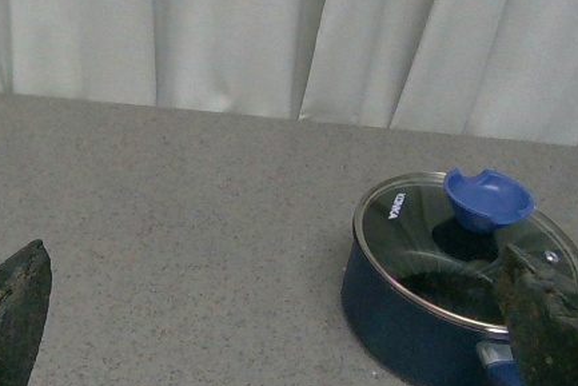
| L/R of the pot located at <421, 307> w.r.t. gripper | Right |
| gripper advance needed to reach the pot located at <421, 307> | 17.9 cm |
